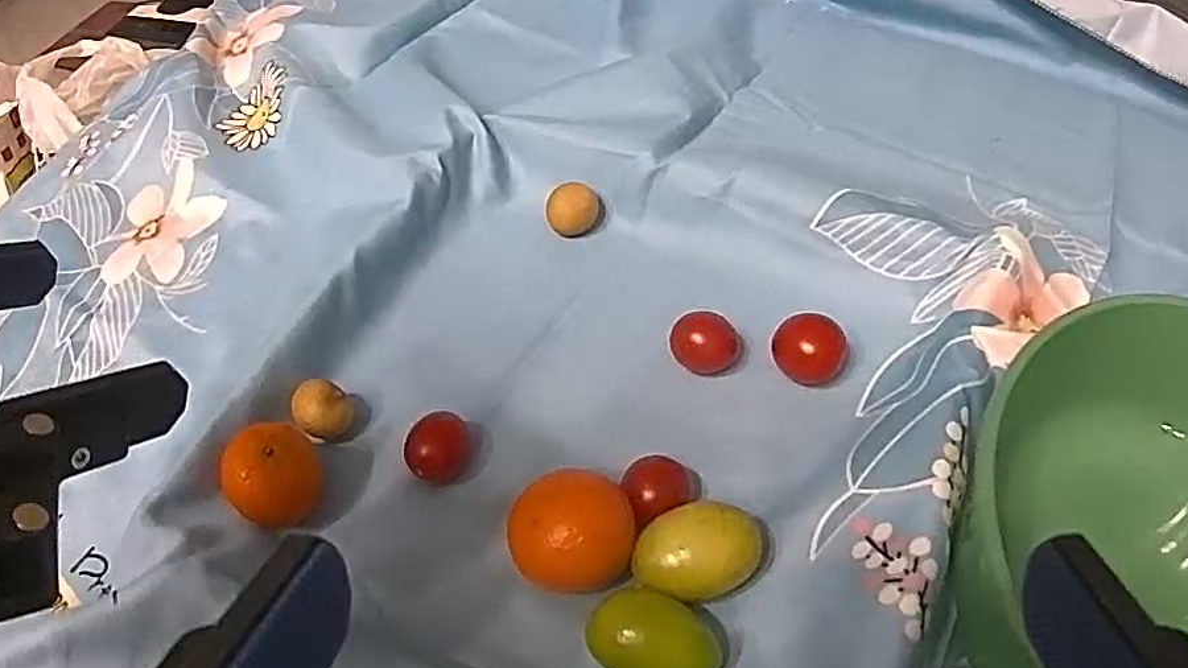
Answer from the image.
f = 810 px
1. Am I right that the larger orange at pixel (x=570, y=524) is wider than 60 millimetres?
No.
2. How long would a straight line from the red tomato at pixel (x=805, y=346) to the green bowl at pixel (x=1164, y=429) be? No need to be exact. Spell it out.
One hundred seventy millimetres.
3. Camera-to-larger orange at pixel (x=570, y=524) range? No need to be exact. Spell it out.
Two hundred sixty-six millimetres.
